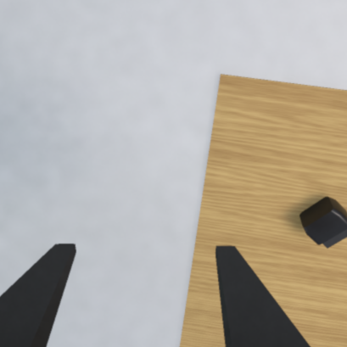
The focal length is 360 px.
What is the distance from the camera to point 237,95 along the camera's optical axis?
216mm

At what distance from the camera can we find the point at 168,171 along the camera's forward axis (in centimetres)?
25.3

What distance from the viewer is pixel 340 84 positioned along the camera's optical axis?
0.206 metres

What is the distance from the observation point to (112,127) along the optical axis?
240 millimetres

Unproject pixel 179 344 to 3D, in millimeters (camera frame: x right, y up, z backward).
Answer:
(6, -168, -355)

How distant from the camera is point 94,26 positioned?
20.8cm

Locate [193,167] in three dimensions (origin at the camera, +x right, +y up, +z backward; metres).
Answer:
(0.014, 0.004, -0.248)

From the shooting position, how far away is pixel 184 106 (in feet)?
0.742

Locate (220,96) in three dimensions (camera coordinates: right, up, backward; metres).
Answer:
(0.029, 0.047, -0.218)

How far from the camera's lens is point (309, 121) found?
0.718 feet

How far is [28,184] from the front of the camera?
0.275m

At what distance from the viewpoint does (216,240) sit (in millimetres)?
278
